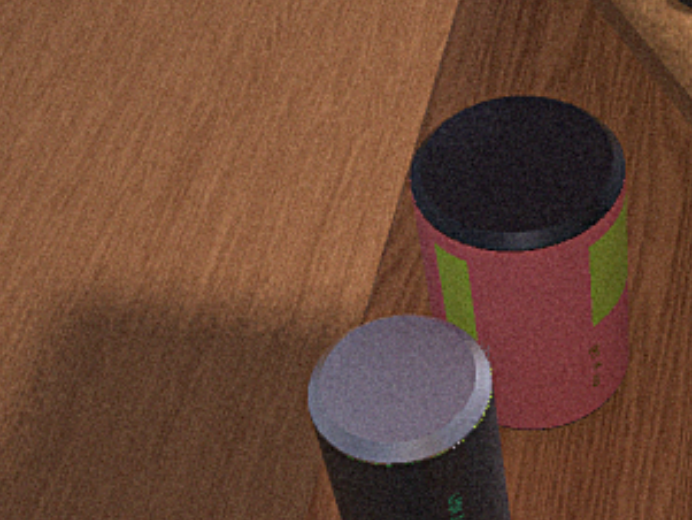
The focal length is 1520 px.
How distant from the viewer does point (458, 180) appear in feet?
1.687

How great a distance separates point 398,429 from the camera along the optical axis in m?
0.420

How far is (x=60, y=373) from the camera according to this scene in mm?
1679

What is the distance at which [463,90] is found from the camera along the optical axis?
707 mm

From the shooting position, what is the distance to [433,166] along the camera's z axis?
1.708 ft

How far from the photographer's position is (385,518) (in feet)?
1.447

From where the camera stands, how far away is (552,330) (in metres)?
0.526
